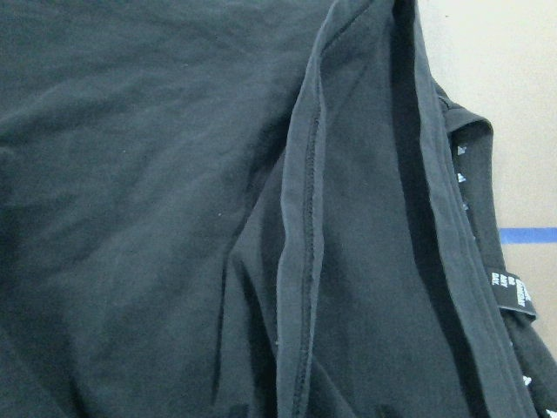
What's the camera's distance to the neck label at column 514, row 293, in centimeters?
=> 21 cm.
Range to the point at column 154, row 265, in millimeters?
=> 200 mm.
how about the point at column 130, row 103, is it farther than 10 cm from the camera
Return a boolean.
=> True
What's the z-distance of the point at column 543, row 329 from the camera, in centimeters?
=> 22 cm.
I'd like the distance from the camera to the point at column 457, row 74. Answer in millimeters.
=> 297 mm.
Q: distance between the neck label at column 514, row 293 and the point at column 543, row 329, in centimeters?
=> 3 cm.
